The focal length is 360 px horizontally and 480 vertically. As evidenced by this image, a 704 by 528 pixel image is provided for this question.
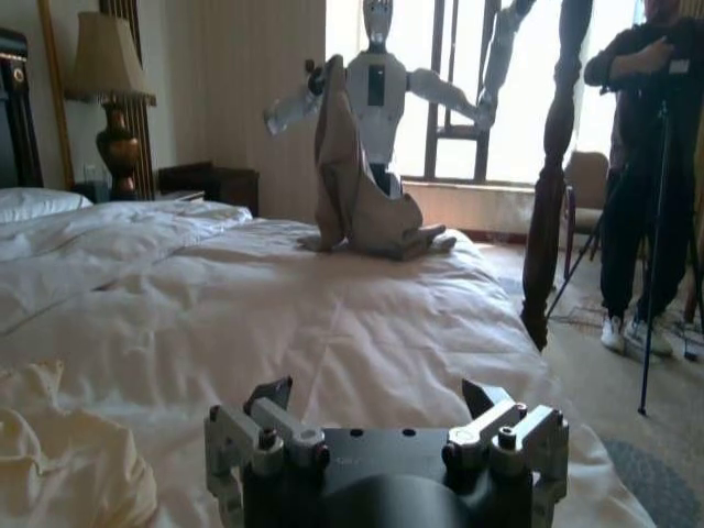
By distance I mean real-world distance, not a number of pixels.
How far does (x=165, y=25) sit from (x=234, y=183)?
102.4 centimetres

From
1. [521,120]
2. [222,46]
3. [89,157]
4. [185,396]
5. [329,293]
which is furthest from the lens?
[521,120]

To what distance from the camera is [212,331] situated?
2.393ft

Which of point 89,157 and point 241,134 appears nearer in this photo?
point 89,157

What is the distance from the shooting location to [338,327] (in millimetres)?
744

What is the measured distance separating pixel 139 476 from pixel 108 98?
222.5 centimetres

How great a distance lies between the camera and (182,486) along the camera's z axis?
0.413m

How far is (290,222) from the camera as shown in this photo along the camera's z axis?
161.5 cm

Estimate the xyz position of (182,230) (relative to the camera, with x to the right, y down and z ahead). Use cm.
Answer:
(-61.0, -10.2, 124.7)

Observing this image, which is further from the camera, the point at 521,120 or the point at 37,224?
the point at 521,120

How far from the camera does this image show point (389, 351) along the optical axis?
2.167ft

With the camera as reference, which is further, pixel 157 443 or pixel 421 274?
pixel 421 274

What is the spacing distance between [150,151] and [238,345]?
2.468 m

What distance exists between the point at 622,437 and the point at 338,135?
1433 mm

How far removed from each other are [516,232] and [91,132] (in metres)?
4.143

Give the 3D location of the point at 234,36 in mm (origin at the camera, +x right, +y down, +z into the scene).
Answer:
(-1116, -1598, 3264)

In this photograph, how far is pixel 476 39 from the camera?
4138mm

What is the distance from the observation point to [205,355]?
0.655 m

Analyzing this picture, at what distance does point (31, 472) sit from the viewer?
366mm

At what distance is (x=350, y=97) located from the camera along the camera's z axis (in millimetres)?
1683

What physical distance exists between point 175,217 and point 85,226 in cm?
32.3

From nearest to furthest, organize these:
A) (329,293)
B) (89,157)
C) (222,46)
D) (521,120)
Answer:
1. (329,293)
2. (89,157)
3. (222,46)
4. (521,120)

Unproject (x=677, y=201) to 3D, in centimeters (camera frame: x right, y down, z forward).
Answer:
(176.4, -27.8, 196.3)
